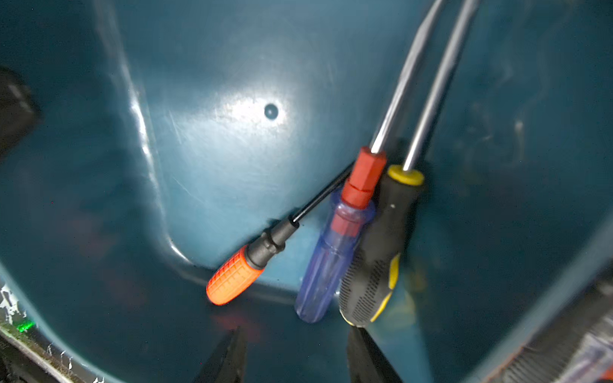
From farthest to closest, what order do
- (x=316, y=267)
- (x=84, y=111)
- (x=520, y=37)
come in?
(x=316, y=267) → (x=84, y=111) → (x=520, y=37)

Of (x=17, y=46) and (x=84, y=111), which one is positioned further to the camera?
(x=84, y=111)

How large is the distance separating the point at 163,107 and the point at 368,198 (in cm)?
10.0

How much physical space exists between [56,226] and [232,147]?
7.5 cm

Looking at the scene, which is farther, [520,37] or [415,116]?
[415,116]

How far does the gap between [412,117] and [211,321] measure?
5.50 inches

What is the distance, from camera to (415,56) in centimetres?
9.2

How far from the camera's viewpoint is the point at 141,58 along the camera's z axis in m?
0.104

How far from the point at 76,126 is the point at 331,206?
106 mm

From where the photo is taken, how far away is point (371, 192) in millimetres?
109

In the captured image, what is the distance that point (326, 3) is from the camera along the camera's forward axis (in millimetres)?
92

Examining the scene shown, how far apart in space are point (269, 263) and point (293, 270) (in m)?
0.015

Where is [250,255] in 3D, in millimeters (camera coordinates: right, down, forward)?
(-30, 31, 132)

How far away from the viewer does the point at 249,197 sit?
0.429ft

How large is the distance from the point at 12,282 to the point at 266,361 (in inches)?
3.67

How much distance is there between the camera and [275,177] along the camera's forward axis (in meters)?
0.124

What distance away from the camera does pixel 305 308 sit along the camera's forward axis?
0.143 metres

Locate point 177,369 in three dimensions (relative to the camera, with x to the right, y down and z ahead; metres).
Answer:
(-0.062, 0.080, 0.118)

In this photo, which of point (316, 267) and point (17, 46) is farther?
point (316, 267)

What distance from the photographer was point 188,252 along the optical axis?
5.88 inches

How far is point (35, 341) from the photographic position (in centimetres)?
26.1

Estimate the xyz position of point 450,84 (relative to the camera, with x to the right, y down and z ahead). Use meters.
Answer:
(0.051, -0.035, 0.092)

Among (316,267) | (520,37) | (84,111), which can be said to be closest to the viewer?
(520,37)
